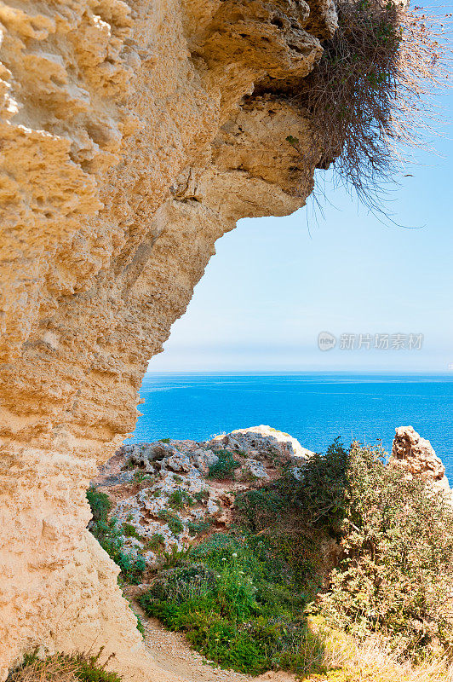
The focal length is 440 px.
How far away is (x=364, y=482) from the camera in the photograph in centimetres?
805

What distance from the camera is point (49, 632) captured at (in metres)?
3.60

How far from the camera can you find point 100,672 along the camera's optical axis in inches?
143

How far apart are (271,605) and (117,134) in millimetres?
6772

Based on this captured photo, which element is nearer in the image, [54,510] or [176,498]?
[54,510]

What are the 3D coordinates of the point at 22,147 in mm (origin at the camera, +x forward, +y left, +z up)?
(1815, 850, 807)

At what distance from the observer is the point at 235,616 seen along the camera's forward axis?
5.93 metres

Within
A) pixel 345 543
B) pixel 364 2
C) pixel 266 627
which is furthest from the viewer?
pixel 345 543

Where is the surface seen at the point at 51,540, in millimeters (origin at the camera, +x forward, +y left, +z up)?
(3324, 1335, -1523)

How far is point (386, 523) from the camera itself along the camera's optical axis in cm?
745

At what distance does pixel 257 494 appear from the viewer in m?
9.09

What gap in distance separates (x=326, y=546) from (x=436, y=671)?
2.62 metres

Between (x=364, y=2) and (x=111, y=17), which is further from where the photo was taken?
(x=364, y=2)

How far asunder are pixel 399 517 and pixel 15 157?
7785 millimetres

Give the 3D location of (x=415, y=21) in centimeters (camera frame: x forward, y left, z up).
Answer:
(493, -213, 361)

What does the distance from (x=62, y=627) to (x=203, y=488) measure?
5504mm

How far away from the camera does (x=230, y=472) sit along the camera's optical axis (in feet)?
33.6

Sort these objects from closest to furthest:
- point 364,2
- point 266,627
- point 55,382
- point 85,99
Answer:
1. point 85,99
2. point 55,382
3. point 364,2
4. point 266,627

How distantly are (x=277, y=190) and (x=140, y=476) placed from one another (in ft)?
20.9

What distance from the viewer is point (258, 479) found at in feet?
33.0

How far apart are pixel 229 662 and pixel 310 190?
5986mm

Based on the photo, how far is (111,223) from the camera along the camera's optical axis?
9.89ft
